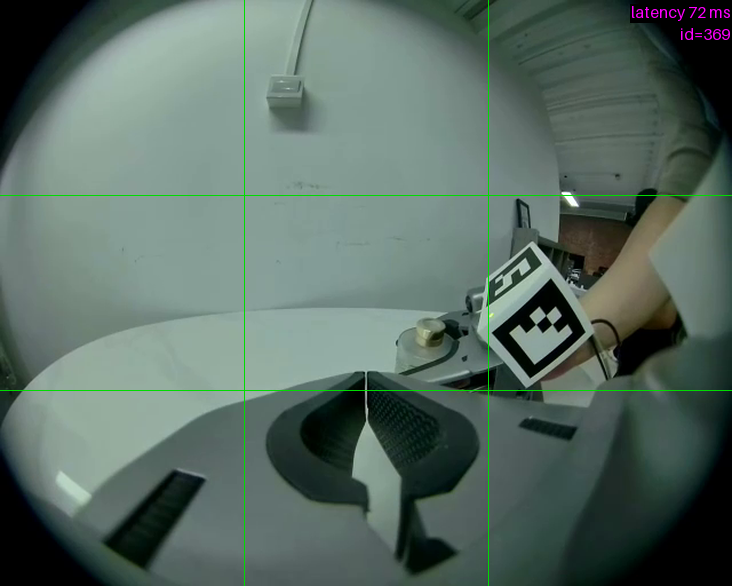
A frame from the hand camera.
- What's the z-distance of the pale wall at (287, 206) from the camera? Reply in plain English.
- The pale wall at (287, 206) lies at roughly 37.7 centimeters from the camera.
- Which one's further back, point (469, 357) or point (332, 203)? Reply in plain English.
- Out of point (469, 357) and point (332, 203), the one further from the camera is point (332, 203).
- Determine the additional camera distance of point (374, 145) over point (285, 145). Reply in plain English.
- The extra depth of point (374, 145) over point (285, 145) is 6.7 centimeters.
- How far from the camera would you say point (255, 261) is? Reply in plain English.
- The distance from the camera to point (255, 261) is 38.9 centimeters.
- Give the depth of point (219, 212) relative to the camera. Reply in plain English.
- The distance between the lens and point (219, 212) is 32.2 centimeters.
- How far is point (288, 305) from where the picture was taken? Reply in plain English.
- Along the camera's viewing axis, point (288, 305) is 45.1 centimeters out.
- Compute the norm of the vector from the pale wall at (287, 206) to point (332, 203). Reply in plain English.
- The real-world distance between the pale wall at (287, 206) and point (332, 203) is approximately 11.2 centimeters.
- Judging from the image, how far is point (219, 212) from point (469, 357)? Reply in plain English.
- The straight-line distance between point (219, 212) and point (469, 357) is 54.3 centimeters.
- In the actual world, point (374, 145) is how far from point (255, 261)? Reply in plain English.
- Between point (374, 145) and point (255, 261), the distance is 44.5 centimeters.
